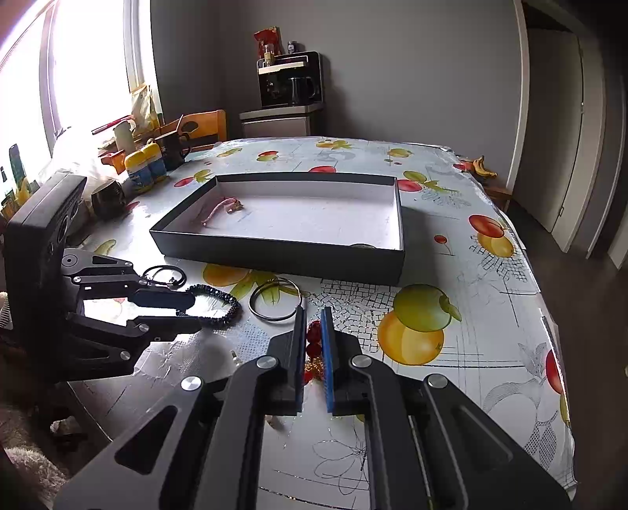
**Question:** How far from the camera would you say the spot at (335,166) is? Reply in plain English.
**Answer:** Roughly 465 millimetres from the viewpoint.

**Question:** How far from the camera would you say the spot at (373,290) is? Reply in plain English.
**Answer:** Roughly 211 millimetres from the viewpoint.

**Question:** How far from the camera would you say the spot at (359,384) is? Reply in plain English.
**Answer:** Roughly 71 millimetres from the viewpoint.

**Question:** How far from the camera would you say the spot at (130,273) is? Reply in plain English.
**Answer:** Roughly 168 millimetres from the viewpoint.

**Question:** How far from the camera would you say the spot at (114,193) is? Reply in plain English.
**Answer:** Roughly 393 millimetres from the viewpoint.

